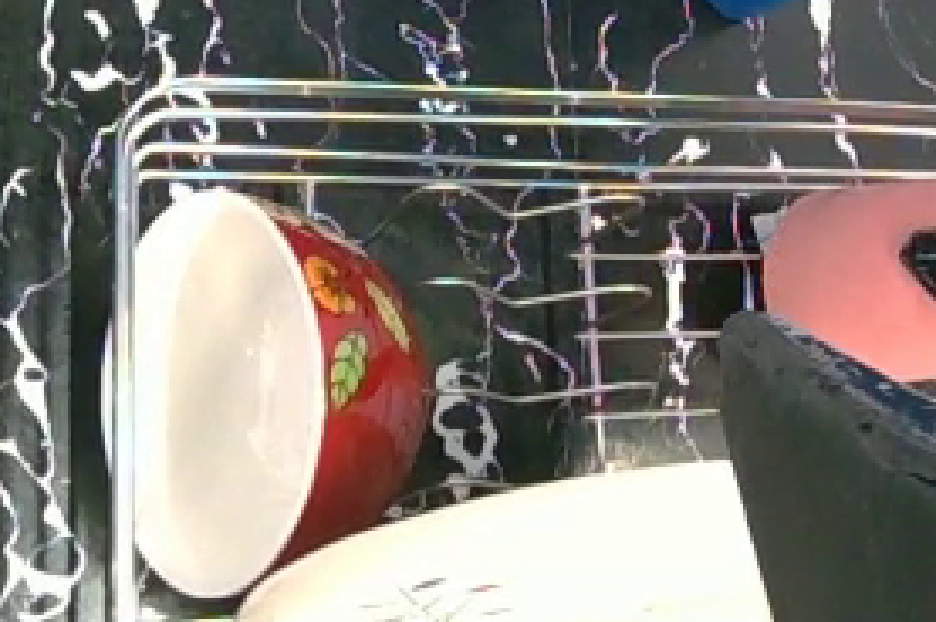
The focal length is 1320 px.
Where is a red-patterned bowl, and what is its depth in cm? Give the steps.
Location: (282, 373)
Edges: (280, 211), (280, 562)
Size in the image = 562 - 211 = 351 px
Physical size: about 9.3 cm
Distance from the camera = focal length * physical size / size in the image = 1320 * 9.3 / 351 = 35.0 cm
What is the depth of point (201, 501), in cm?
38.8
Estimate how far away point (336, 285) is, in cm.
35.4
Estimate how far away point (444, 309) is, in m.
0.501
